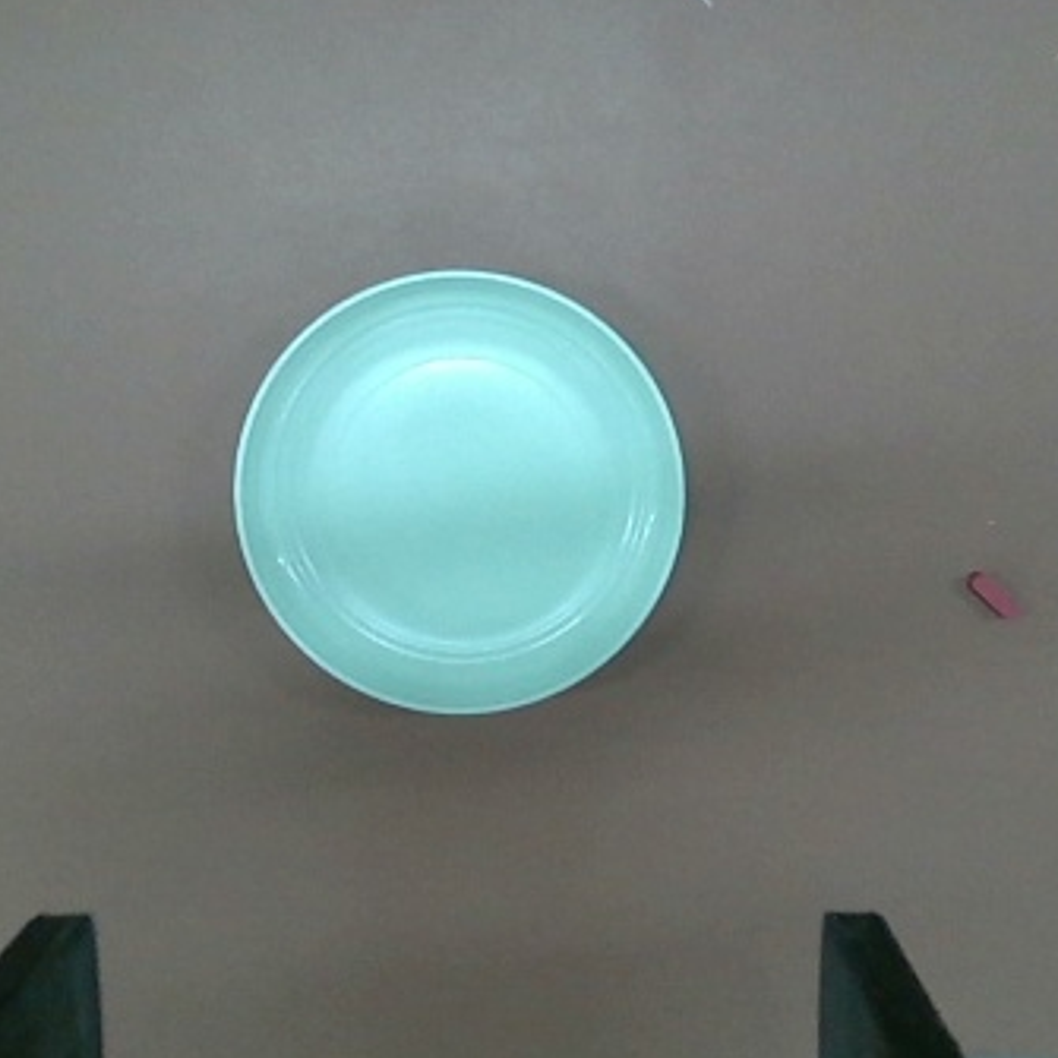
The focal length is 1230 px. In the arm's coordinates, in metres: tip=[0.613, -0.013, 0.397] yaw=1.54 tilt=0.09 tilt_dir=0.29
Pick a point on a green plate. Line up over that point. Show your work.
Green plate: at (459, 494)
Spot straight below the gripper: (493, 465)
Error right in the image ≈ -0.016 m
Error up in the image ≈ -0.012 m
Image right, in the arm's axes = (cos(yaw), sin(yaw)) = (cos(1.54), sin(1.54)) = (0.031, 1.000)
Image up, in the arm's axes = (-sin(yaw), cos(yaw)) = (-1.000, 0.031)
Move = error right × image right + error up × image up = -0.016 × (0.031, 1.000) + (-0.012) × (-1.000, 0.031) = (0.012, -0.016) m
Target = tip + move = (0.613, -0.013) + (0.012, -0.016) = (0.625, -0.029) m
Length of the move = √(0.012² + (-0.016)²) = 0.02000 m
Lined up already (within 0.02 m)? 0.02000 ≥ 0.02, so no
